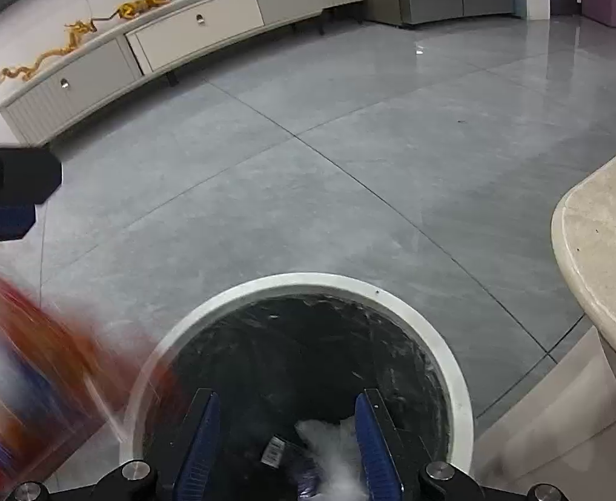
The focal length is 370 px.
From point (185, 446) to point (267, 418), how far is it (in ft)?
0.999

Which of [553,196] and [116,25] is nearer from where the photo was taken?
[553,196]

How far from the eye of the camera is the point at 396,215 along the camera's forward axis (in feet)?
2.307

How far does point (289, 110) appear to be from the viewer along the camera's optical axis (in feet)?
3.629

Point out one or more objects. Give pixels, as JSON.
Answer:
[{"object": "wrapper", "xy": [37, 374]}]

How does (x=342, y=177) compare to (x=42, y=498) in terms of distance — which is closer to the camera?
(x=42, y=498)

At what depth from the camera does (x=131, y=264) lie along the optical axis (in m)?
0.763

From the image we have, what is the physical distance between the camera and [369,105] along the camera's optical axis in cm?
104.1

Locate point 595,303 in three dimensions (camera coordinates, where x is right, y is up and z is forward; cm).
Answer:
(7.8, -1.1, 7.8)

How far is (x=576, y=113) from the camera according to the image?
90.2cm

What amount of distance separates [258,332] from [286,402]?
102mm

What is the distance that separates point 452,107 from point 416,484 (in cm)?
109.6

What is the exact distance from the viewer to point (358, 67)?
50.54 inches

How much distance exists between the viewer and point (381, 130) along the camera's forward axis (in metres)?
0.926

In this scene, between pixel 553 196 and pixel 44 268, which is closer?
pixel 553 196

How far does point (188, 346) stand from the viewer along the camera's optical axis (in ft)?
0.935

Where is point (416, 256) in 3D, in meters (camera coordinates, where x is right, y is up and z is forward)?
(0.187, -0.007, 0.628)

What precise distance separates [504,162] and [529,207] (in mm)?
157
